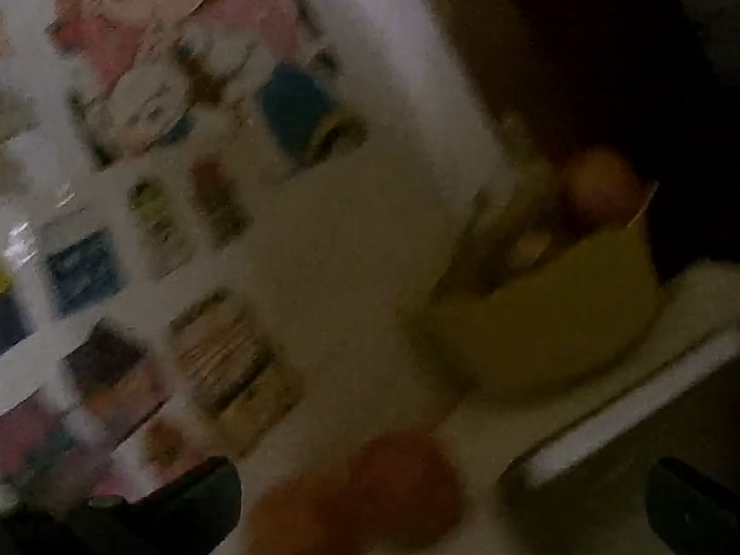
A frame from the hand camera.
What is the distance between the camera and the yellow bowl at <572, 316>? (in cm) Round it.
It's about 42 centimetres away.

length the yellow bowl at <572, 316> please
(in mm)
It's 170 millimetres long.

